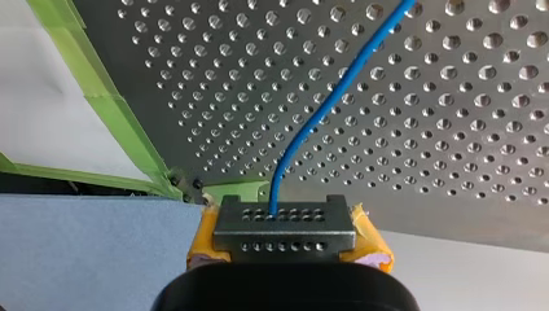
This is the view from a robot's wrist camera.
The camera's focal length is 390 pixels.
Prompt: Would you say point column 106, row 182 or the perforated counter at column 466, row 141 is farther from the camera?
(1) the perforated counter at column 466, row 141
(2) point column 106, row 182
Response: 2

